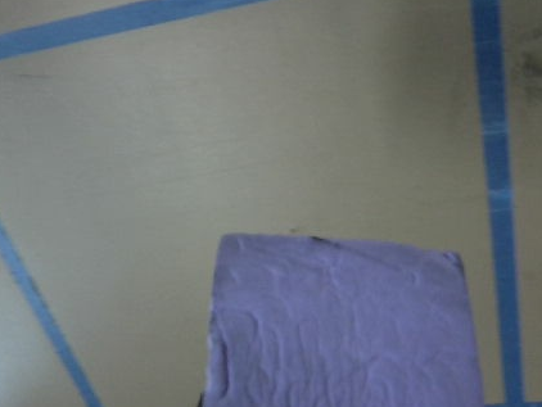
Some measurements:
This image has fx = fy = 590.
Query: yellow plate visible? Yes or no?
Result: No.
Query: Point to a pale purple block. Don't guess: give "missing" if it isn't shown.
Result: (337, 378)
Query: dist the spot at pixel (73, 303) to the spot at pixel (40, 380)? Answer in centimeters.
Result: Around 7.5 centimetres.
